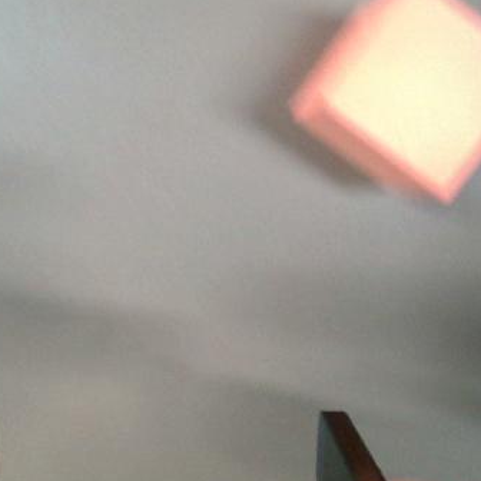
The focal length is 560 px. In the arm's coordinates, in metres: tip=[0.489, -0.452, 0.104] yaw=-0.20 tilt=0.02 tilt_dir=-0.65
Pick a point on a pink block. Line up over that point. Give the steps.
Pink block: at (420, 85)
Going straight down, the gripper lands at: (166, 332)
Offset right in the picture ≈ 0.098 m
Offset up in the picture ≈ 0.109 m
Picture right, in the arm's axes = (cos(yaw), sin(yaw)) = (cos(-0.20), sin(-0.20)) = (0.980, -0.199)
Picture up, in the arm's axes = (-sin(yaw), cos(yaw)) = (0.199, 0.980)
Move = offset right × picture right + offset up × picture up = 0.098 × (0.980, -0.199) + 0.109 × (0.199, 0.980) = (0.118, 0.087) m
Target = tip + move = (0.489, -0.452) + (0.118, 0.087) = (0.607, -0.365) m
Length of the move = √(0.118² + 0.087²) = 0.147 m
Lined up already (within 0.02 m)? 0.147 ≥ 0.02, so no
